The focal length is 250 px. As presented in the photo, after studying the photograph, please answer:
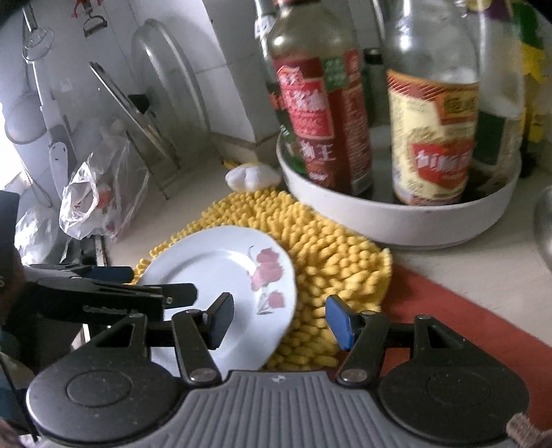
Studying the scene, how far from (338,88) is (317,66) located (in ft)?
0.068

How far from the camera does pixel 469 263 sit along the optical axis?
7.05 inches

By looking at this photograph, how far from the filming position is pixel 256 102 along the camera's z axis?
12.56 inches

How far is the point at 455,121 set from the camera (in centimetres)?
11.2

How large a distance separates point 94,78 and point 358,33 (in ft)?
1.579

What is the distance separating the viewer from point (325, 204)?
21.8cm

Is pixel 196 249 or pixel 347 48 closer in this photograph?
pixel 347 48

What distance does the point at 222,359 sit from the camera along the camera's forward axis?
168mm

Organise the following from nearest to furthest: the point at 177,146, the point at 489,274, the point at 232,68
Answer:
the point at 489,274, the point at 232,68, the point at 177,146

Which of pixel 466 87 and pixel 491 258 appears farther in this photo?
pixel 491 258

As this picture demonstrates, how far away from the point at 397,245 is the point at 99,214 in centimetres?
41.0

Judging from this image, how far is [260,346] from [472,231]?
0.195 meters

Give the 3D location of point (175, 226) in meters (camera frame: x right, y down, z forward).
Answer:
(-0.144, -0.016, 0.344)

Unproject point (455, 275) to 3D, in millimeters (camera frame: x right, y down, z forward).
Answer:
(151, 32, 177)

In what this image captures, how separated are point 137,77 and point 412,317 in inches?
20.43

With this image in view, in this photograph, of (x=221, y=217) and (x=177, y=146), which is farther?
(x=177, y=146)

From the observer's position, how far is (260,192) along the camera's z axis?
0.954 feet

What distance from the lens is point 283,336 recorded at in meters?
0.163

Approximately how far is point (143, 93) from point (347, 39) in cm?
37.6

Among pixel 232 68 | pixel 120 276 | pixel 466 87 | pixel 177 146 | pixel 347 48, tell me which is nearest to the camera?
pixel 466 87

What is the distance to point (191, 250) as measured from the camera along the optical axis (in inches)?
10.19

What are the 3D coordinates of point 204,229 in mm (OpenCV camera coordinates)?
(-84, -9, 290)

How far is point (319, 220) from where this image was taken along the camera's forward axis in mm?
232
